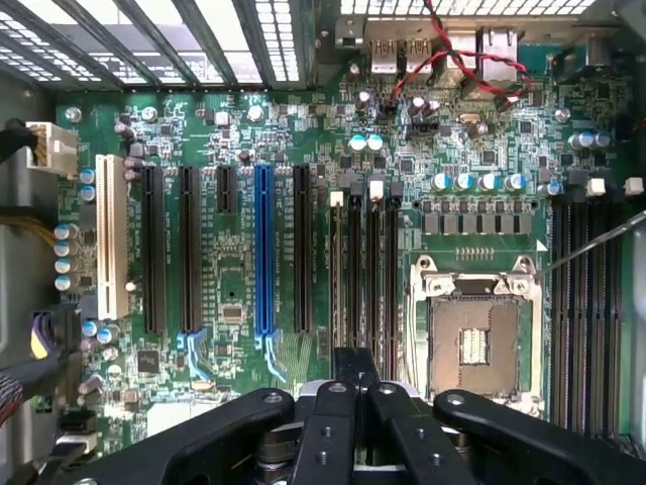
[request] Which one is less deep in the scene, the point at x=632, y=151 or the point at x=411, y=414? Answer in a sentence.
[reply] Of the point at x=632, y=151 and the point at x=411, y=414, the lower depth value goes to the point at x=411, y=414.
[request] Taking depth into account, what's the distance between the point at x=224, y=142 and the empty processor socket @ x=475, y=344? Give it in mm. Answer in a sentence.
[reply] Going straight from the point at x=224, y=142 to the empty processor socket @ x=475, y=344 covers 179 mm.
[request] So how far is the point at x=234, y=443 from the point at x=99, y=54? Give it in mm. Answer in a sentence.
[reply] In the real scene, the point at x=234, y=443 and the point at x=99, y=54 are separated by 177 mm, point to point.
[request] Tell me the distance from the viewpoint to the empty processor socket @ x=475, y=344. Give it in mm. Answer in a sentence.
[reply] The empty processor socket @ x=475, y=344 appears at a camera distance of 222 mm.
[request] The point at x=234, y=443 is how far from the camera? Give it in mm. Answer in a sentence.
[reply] The depth of the point at x=234, y=443 is 92 mm.
